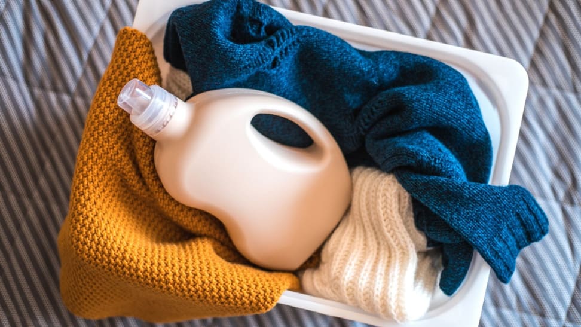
What's the 3D distance the white bottle cap at (147, 106) to the detergent bottle at (245, 168)? A rough figure will do.
13 cm
How far away does the folded blanket at (144, 224) sit from the point where this was shot? A rough figure will do.
92 cm
Please report the distance between the lens and the bottle handle at (301, 122). A rough figure will do.
90 cm
Camera-to-white bottle cap at (147, 106) range? A rough figure will do.
80 cm
I want to know how far the folded blanket at (144, 224) is from the bottle handle at (301, 122). A rough figure will do.
22 cm
Tell me the distance from the viewpoint to the detergent bottle at (245, 168). A rough figure will do.
87 cm
depth of the surface at (125, 67)
A rough figure will do.
87 cm
Say which is nearer to the lens: the surface at (470, 137) or the surface at (564, 204).
The surface at (470, 137)
